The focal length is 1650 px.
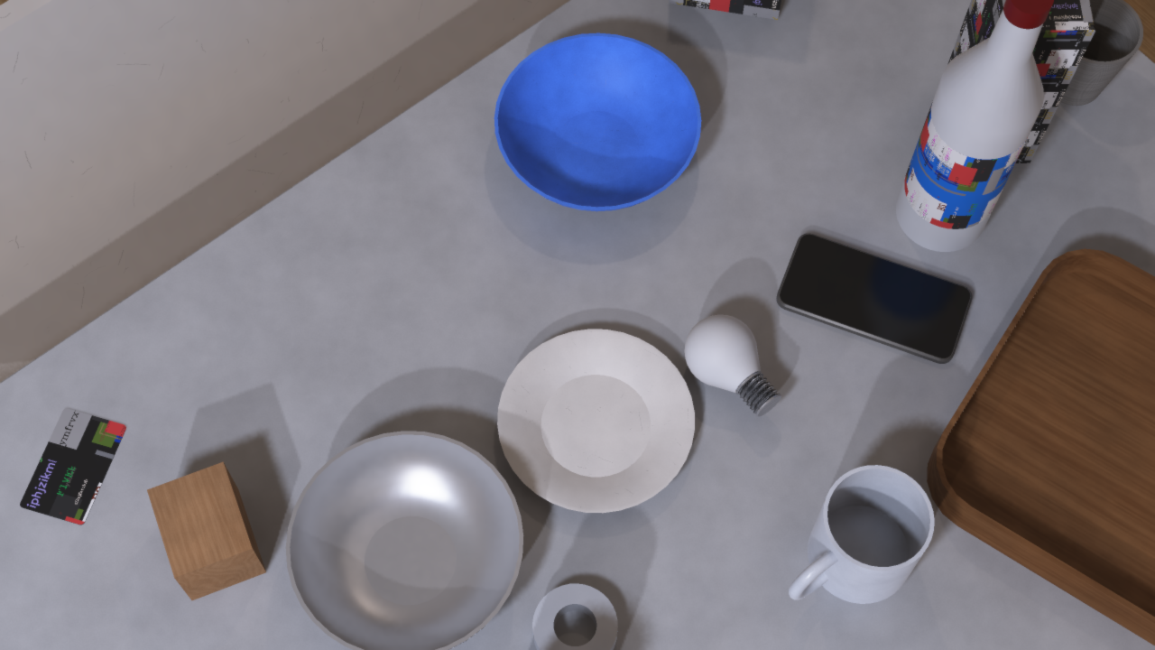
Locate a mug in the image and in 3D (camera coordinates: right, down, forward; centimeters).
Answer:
[868, 532], at (22.3, 15.9, 126.5)

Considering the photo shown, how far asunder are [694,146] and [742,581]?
358mm

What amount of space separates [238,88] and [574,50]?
302 mm

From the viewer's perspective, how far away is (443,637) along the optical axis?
121.1 centimetres

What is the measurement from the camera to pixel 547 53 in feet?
4.60

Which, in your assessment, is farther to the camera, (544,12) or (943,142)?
(544,12)

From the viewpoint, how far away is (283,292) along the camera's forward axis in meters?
1.35

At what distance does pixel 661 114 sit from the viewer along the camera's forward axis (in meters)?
1.41

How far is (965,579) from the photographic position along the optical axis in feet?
4.11

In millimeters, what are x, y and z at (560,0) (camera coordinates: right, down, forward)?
(-17, -339, 1728)

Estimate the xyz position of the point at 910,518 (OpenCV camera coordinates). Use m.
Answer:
(0.249, 0.145, 1.236)

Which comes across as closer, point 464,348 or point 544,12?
point 464,348

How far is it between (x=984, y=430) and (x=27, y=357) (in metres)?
0.88

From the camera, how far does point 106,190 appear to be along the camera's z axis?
1.44 m

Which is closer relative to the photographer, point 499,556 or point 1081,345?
point 499,556

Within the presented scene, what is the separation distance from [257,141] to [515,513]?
0.51m

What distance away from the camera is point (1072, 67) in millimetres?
1275

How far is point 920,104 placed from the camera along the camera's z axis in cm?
143.2
